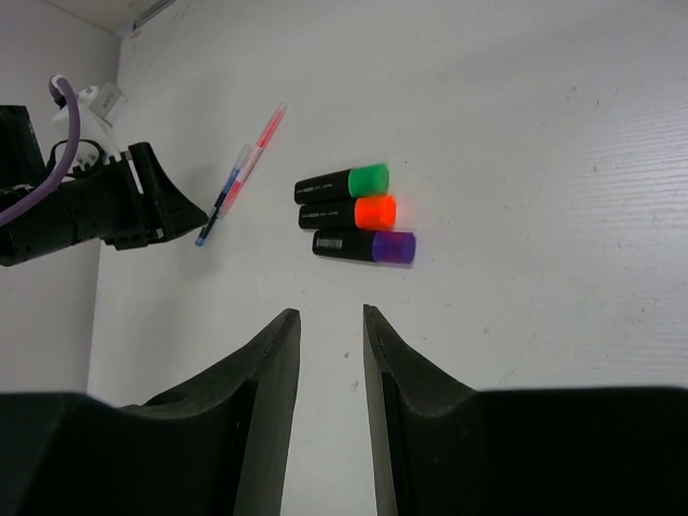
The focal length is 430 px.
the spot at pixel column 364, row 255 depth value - 36cm
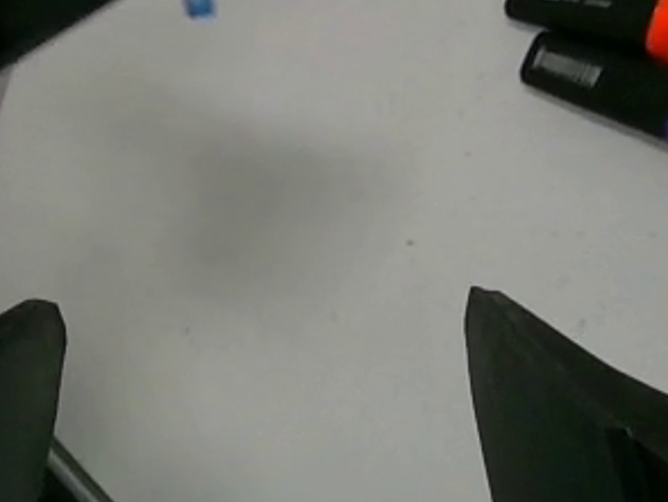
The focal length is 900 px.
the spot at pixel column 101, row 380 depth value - 57cm
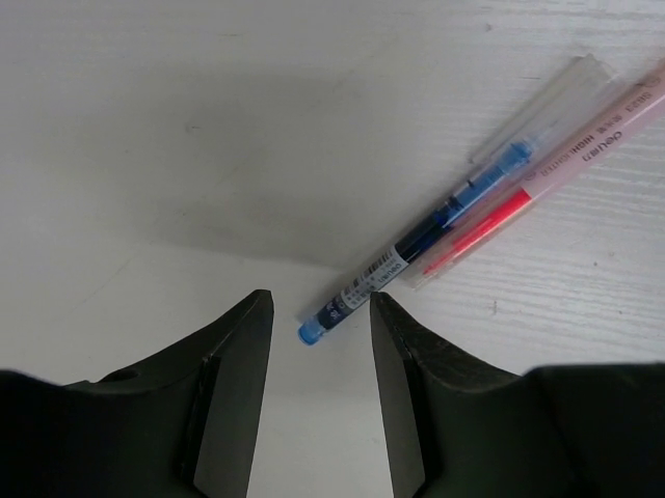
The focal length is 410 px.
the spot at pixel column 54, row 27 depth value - 14cm
